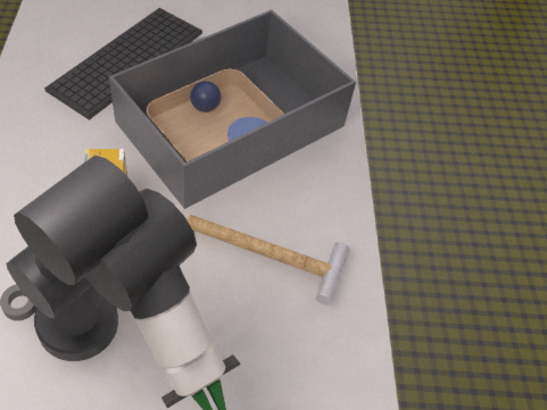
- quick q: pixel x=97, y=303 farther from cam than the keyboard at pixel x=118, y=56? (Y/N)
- N.
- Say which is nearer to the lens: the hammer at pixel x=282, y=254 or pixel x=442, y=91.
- The hammer at pixel x=282, y=254.
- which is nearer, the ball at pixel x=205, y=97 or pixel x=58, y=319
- Pixel x=58, y=319.
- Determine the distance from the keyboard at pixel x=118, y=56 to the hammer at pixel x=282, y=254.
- 2.0 feet.
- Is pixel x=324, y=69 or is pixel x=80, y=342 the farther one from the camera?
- Pixel x=324, y=69.
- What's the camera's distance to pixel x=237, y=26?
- 4.2 feet.
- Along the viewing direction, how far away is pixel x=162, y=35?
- 4.6 feet.
